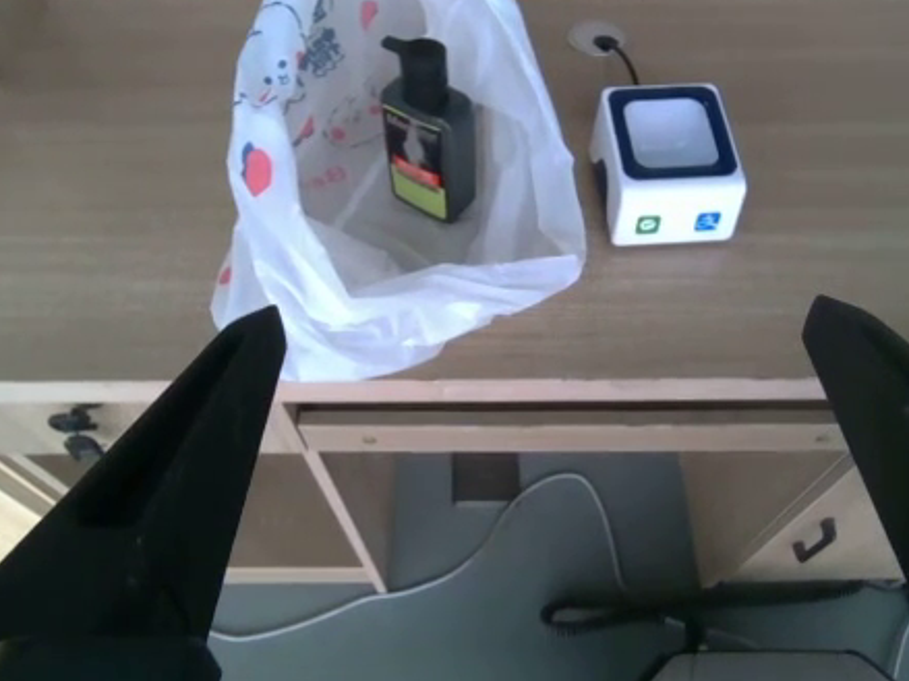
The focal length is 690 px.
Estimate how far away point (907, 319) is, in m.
0.501
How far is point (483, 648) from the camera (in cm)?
104.5
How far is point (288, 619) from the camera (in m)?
1.074
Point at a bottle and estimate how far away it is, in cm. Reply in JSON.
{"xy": [425, 106], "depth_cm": 47.0}
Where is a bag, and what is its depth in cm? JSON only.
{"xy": [350, 303], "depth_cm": 37.6}
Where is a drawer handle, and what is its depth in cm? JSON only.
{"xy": [806, 551], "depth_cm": 81.3}
